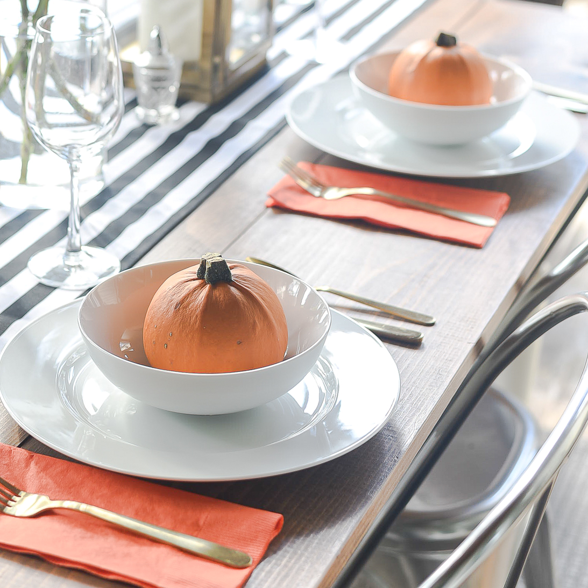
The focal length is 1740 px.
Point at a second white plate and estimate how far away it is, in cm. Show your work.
Position in the image: (182, 439)
Opposite edges: (3, 402), (389, 415)
Size in the image = sqrt((389 - 3)^2 + (415 - 402)^2) = 386 px
Real size ≈ 25.2 cm
Distance = focal length * real size / size in the image = 1740 * 25.2 / 386 = 113.6 cm
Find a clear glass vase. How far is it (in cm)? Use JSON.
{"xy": [21, 5], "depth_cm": 144.1}
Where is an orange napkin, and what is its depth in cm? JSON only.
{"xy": [110, 539], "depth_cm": 105.7}
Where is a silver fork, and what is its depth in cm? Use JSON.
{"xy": [42, 504], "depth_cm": 108.1}
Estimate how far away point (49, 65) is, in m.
1.28
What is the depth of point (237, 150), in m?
1.59
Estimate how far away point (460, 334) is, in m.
1.28
